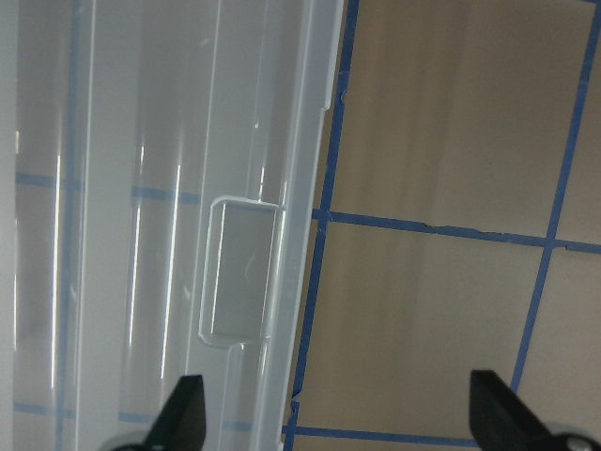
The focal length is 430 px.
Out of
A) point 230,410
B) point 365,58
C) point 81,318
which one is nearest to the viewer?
point 365,58

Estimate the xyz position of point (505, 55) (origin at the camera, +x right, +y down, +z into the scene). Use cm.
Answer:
(19.2, -16.0, 41.6)

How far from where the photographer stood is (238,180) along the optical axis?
420 millimetres

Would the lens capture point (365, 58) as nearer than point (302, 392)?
Yes

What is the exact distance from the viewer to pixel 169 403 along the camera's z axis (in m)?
0.124

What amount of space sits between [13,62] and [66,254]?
0.589ft

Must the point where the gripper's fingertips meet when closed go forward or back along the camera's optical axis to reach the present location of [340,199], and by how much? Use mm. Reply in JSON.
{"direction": "forward", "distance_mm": 271}

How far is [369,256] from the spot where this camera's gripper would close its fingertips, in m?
0.291

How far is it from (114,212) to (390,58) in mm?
301

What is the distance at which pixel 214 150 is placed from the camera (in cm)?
41.3

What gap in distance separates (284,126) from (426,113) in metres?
0.139

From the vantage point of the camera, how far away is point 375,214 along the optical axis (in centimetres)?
43.6

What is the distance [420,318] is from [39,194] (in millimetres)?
397

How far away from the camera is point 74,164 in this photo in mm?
405

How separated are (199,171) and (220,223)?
54mm

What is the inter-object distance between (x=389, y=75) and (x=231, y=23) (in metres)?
0.153

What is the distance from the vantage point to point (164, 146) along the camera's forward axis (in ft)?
1.341

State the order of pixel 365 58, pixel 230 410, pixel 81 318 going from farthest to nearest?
pixel 230 410, pixel 81 318, pixel 365 58

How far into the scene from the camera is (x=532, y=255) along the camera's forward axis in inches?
17.98

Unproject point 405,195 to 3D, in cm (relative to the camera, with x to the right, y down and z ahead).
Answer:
(9.9, -2.7, 43.5)

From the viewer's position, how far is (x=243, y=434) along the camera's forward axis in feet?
1.549

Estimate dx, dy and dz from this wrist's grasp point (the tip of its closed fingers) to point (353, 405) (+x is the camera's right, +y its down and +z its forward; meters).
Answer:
(0.041, 0.140, 0.315)

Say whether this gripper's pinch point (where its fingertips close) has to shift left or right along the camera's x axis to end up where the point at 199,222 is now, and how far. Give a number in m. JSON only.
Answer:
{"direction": "left", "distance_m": 0.115}

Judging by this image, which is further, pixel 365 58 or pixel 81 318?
pixel 81 318

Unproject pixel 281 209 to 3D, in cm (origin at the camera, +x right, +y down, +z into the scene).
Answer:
(-2.5, -1.2, 42.9)

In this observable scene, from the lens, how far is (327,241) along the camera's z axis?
0.438 m
